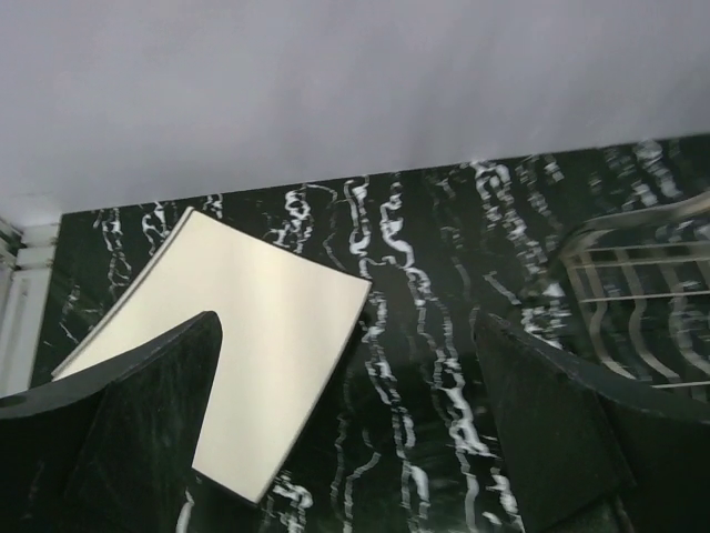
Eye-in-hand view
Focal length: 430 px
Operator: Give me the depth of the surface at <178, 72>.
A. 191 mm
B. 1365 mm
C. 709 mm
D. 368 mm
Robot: D. 368 mm
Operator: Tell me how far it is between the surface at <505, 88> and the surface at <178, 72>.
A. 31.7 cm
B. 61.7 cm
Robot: A. 31.7 cm
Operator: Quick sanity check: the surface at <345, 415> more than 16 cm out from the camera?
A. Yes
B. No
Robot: A. Yes
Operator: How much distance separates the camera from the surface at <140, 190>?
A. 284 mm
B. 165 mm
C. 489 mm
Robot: C. 489 mm
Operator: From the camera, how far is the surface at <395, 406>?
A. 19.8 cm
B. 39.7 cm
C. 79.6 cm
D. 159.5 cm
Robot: B. 39.7 cm
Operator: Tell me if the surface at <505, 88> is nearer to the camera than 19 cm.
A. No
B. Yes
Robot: A. No
